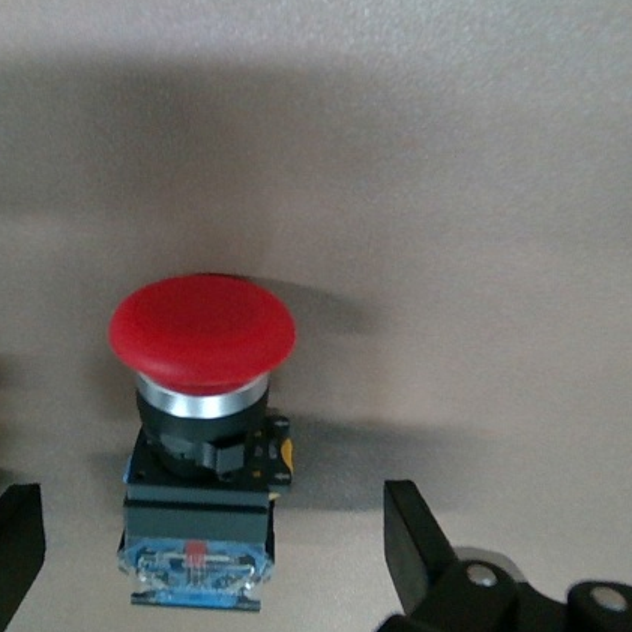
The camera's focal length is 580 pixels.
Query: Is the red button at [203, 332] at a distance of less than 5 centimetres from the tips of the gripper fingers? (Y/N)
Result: N
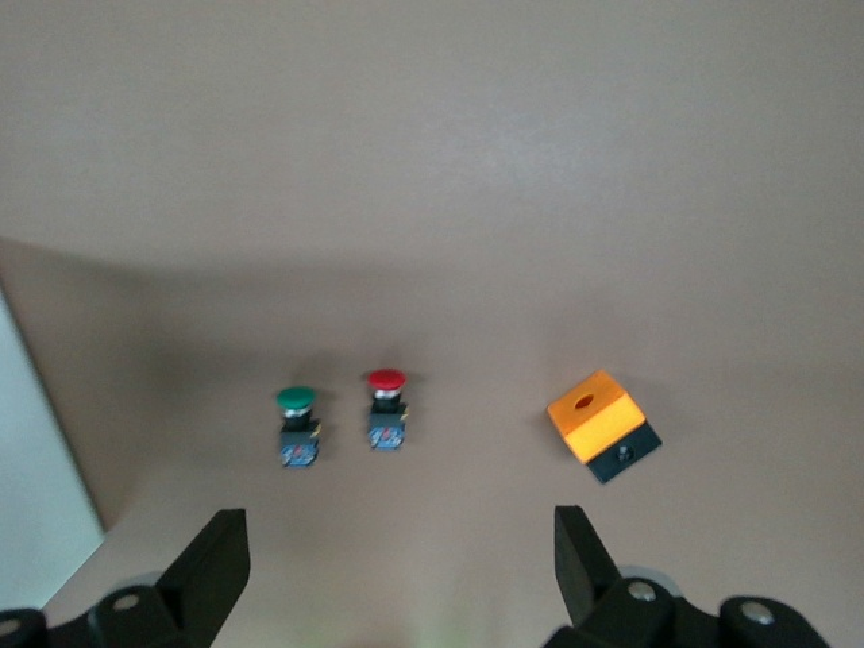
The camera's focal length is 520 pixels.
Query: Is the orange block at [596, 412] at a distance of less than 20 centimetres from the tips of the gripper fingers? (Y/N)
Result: N
